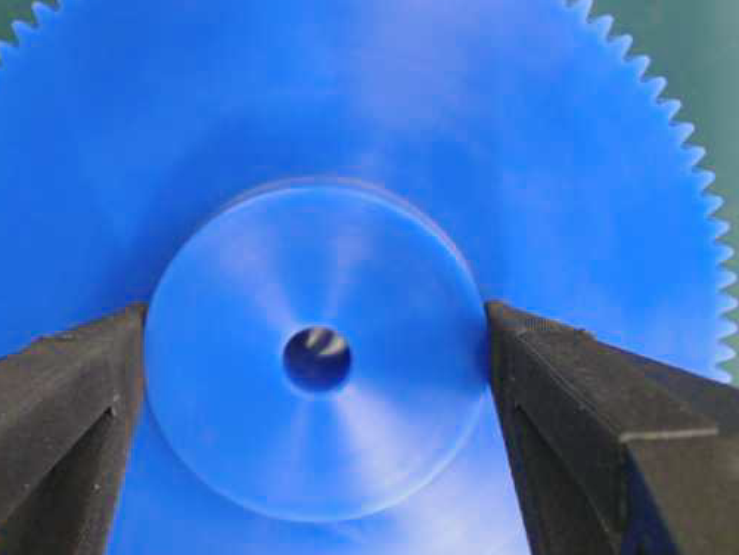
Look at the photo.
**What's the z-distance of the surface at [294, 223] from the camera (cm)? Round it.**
Looking through the camera, the surface at [294, 223] is about 16 cm away.

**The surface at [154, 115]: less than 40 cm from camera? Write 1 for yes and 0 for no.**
1

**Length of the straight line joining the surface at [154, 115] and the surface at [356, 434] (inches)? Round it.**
The Euclidean distance from the surface at [154, 115] to the surface at [356, 434] measures 3 in.

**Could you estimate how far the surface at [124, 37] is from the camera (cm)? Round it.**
The camera is separated from the surface at [124, 37] by 17 cm.

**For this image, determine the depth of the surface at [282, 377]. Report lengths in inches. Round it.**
From the lens, the surface at [282, 377] is about 6 in away.

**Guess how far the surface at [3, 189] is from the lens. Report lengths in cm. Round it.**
Looking through the camera, the surface at [3, 189] is about 17 cm away.

